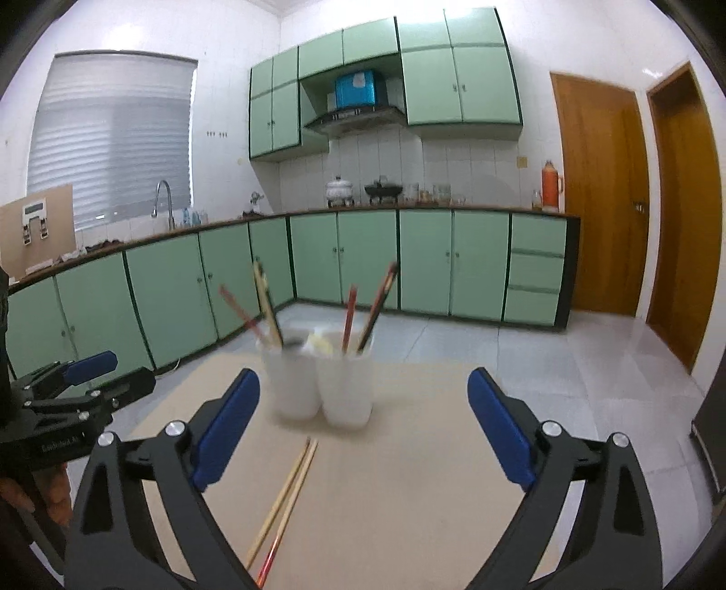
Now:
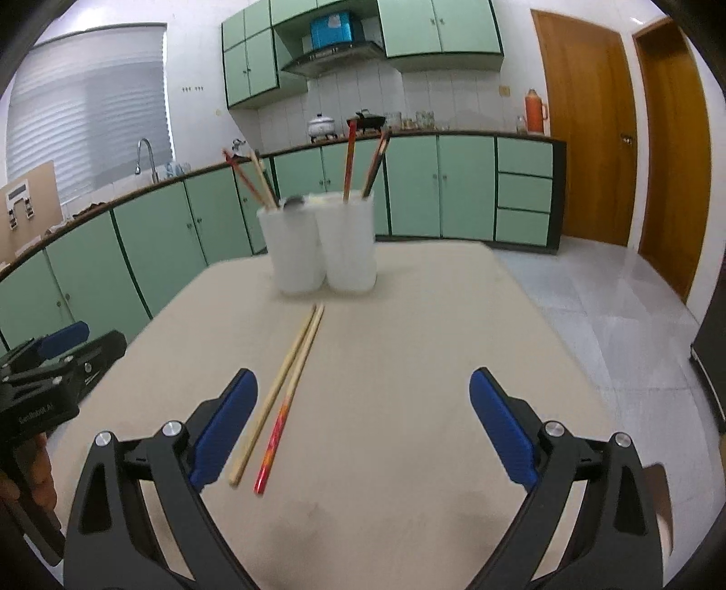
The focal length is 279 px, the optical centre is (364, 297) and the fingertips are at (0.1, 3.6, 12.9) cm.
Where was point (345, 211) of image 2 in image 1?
[343, 362]
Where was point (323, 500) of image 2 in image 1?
out of view
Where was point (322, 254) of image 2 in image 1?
[319, 391]
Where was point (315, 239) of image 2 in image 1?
[313, 378]
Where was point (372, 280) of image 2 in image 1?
[367, 414]
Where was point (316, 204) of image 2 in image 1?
[316, 344]
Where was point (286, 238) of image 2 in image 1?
[286, 372]
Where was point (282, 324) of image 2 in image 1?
[279, 452]
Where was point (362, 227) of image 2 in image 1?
[357, 376]
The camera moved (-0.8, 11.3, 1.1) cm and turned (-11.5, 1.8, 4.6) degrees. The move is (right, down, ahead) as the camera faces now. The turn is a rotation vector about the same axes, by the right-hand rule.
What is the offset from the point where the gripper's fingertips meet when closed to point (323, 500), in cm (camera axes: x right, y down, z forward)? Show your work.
Same point in image 1: out of view, so can't triangulate
Estimated depth ≈ 14.3 cm
Right of the camera ≈ -2.7 cm
Down from the camera ≈ 13.1 cm
Offset = (right, down, depth) − fingertips = (-2.7, 13.1, 14.3) − (0.1, 3.6, 12.9) = (-2.8, 9.5, 1.4) cm
If I closed now, would that point be between the fingertips? no
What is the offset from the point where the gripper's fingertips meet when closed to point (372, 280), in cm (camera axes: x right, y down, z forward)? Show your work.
Same point in image 1: (367, 414)
Lens distortion: too large to triangulate
Estimated depth ≈ 37.7 cm
Right of the camera = (x − centre x) × depth ÷ focal length = (372 − 364) × 37.7 ÷ 279 = 1.1 cm
Down from the camera = (y − centre y) × depth ÷ focal length = (280 − 297) × 37.7 ÷ 279 = -2.3 cm
Offset = (right, down, depth) − fingertips = (1.1, -2.3, 37.7) − (0.1, 3.6, 12.9) = (1.0, -5.9, 24.8) cm
If I closed now, would that point be between the fingertips? no
